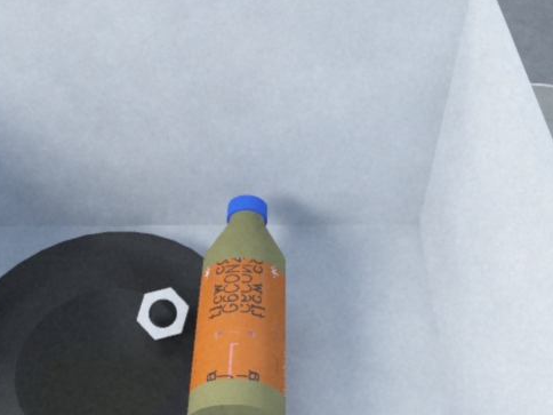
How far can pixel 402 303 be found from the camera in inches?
19.01

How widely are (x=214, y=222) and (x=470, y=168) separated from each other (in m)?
0.229

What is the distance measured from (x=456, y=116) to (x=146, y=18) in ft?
0.662

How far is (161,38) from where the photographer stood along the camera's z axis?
39.6 cm

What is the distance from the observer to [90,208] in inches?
20.53

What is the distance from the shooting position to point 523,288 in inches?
11.54

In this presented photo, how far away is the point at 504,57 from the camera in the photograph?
32.2cm

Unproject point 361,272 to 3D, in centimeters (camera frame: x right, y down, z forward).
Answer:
(6.6, 5.0, 50.2)

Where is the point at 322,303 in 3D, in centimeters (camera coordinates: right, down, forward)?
(3.5, 7.2, 48.4)

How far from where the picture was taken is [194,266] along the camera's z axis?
48.9 cm

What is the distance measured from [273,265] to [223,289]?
40mm

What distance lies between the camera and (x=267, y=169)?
0.484 metres

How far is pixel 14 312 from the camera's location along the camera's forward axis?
472 mm

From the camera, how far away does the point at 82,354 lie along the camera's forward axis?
0.456 metres

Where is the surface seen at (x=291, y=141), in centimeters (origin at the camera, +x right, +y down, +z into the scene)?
(1.1, -4.8, 46.2)
